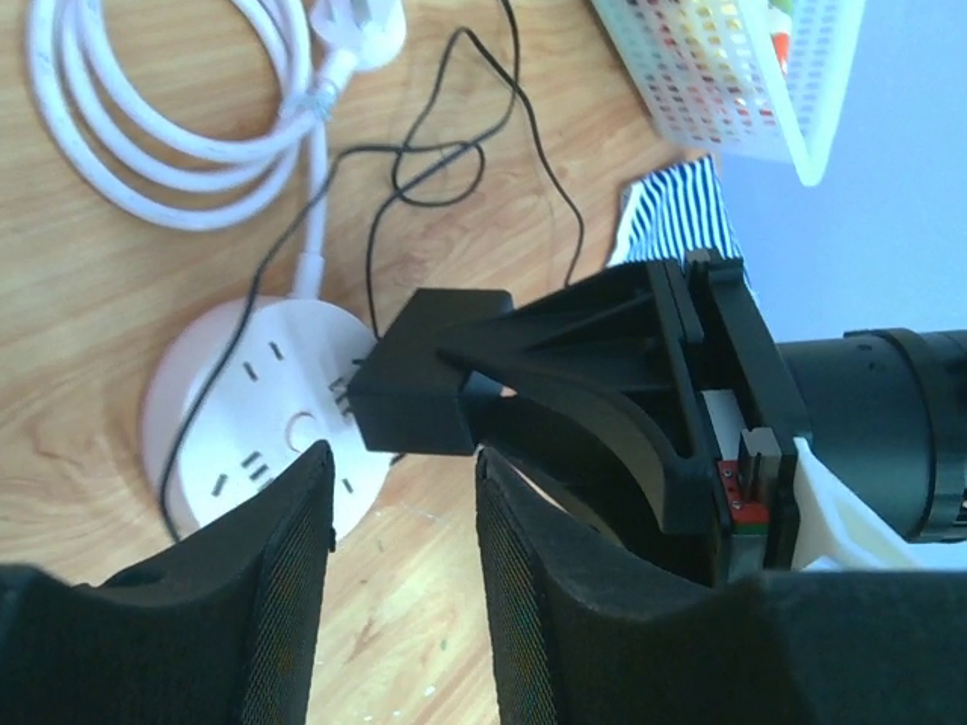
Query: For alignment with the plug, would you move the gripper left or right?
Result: left
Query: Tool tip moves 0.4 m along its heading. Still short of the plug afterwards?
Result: No
